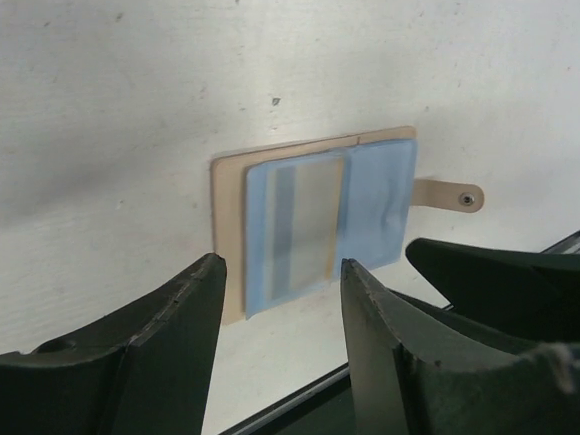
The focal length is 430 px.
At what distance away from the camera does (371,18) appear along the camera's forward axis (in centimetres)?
24.8

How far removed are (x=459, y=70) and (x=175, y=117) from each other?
22.1 centimetres

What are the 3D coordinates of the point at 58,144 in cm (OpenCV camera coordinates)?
(-9.3, -2.9, 17.5)

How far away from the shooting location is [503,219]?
44.8 centimetres

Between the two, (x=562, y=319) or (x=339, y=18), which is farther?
(x=339, y=18)

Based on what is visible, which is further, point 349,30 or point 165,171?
point 349,30

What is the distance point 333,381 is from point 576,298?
0.23 meters

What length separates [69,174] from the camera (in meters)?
0.18

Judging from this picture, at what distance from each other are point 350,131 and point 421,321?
0.20 metres

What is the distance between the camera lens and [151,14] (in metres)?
0.18

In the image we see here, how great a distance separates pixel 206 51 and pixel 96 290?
124 millimetres

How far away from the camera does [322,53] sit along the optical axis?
237 millimetres

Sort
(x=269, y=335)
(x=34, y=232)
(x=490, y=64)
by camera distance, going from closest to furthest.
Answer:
1. (x=34, y=232)
2. (x=269, y=335)
3. (x=490, y=64)

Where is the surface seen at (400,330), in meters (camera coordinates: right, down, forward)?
(0.021, 0.022, 0.082)

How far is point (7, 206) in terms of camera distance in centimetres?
17.2

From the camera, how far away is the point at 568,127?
1.532ft

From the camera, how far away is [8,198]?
17.1cm

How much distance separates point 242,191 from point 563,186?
0.46 meters

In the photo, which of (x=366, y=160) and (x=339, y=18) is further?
(x=366, y=160)

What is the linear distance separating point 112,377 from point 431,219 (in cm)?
33.6

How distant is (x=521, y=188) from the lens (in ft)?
1.47

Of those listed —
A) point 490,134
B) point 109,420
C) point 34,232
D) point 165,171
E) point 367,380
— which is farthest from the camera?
point 490,134

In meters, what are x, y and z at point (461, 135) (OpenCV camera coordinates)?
(0.139, -0.066, 0.347)
